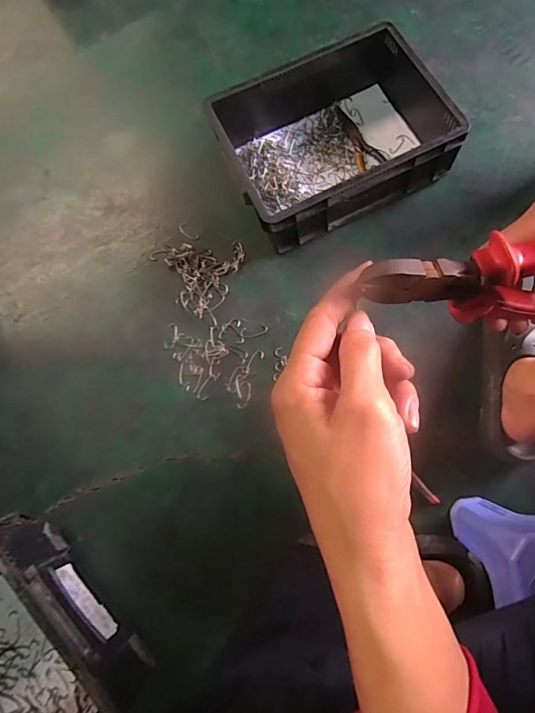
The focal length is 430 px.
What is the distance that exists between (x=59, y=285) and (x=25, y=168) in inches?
9.70

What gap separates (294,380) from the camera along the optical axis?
198 mm

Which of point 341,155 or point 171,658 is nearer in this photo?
point 171,658

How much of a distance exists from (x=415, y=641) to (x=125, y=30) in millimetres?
1095

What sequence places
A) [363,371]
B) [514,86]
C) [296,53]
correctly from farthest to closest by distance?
1. [296,53]
2. [514,86]
3. [363,371]

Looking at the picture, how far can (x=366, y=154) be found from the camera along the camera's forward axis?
68.6cm

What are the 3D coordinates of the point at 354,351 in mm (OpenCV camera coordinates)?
(41, -4, 195)

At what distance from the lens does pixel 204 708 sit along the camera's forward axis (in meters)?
0.248

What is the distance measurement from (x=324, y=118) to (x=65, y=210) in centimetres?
48.1

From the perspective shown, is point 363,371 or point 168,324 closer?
point 363,371

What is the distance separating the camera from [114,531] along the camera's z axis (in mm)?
651

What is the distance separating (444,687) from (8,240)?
0.849 meters

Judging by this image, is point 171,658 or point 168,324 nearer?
point 171,658

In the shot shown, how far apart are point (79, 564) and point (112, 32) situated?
97.4cm

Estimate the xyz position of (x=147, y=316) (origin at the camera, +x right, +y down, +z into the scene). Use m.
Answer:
(-0.184, -0.070, 0.705)

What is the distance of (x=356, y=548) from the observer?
17.1cm

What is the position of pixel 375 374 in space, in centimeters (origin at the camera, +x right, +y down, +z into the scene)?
(4.9, 0.7, 18.7)

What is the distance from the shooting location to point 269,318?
2.196 feet

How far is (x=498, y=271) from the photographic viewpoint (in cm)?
19.6

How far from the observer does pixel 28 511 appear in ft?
2.204

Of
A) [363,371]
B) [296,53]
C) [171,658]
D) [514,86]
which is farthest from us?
[296,53]

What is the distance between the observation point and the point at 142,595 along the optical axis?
0.621 meters

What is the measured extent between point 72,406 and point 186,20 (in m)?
0.790
